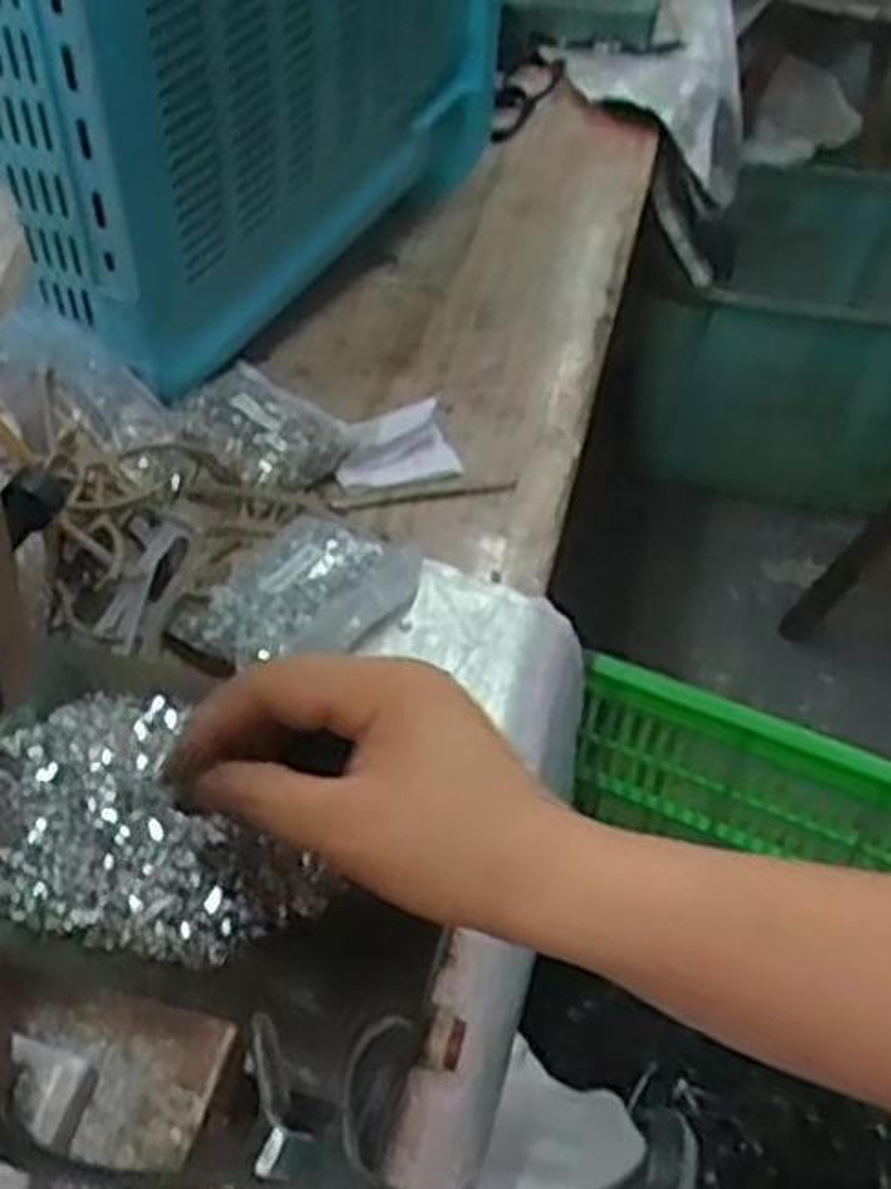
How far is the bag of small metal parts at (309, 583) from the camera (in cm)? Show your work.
Endpoints: (167, 637), (421, 559)
True span ≈ 15.6 cm
Span in pixels = √((421 − 167)² + (637 − 559)²) = 266 px
Focal length ≈ 1220 px
Depth = focal length × true span / span in pixels = 1220 × 15.6 / 266 = 71.5 cm
